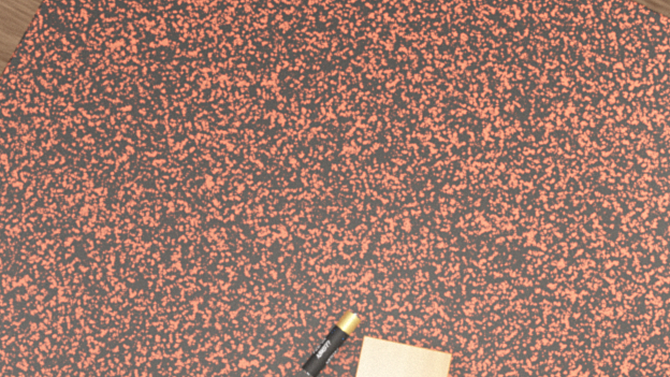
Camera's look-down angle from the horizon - 81°
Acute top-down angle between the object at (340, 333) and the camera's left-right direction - 51°
